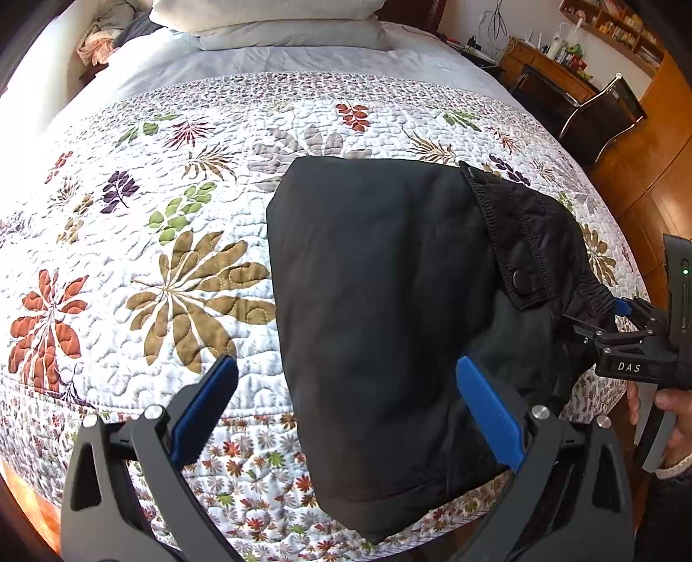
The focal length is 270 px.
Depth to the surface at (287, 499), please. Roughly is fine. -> 0.15m from the camera.
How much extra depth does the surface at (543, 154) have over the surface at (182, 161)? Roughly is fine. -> My estimate is 0.17m.
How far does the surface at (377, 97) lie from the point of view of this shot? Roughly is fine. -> I'd estimate 0.44m.
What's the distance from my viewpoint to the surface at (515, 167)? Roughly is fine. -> Roughly 0.38m from the viewpoint.
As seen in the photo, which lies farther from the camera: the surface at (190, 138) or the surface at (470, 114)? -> The surface at (470, 114) lies farther out.
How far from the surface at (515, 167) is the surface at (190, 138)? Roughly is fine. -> I'd say 0.56m.
